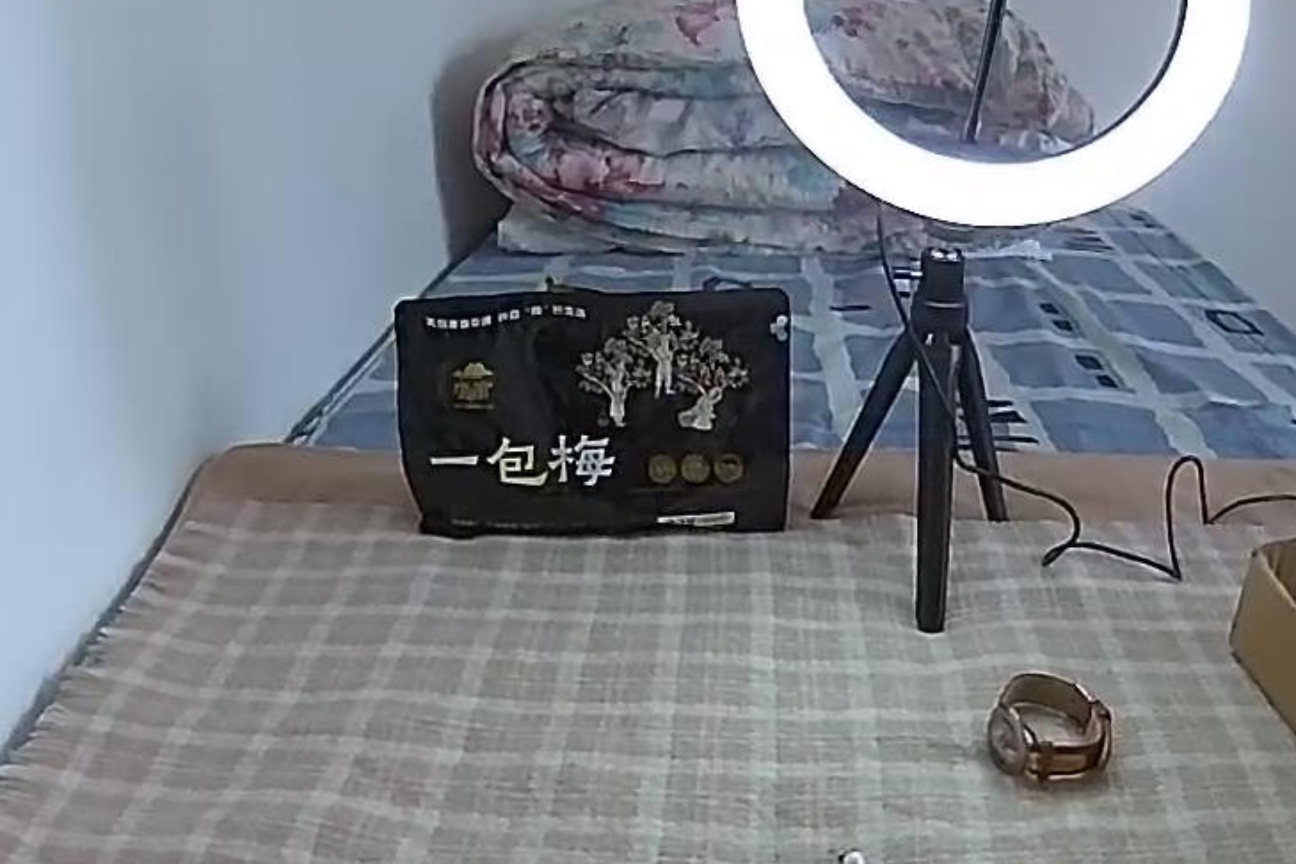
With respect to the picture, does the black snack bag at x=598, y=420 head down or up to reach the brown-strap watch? Down.
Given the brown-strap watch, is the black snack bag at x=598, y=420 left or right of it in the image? Left.
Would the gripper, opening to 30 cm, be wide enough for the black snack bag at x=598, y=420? Yep.
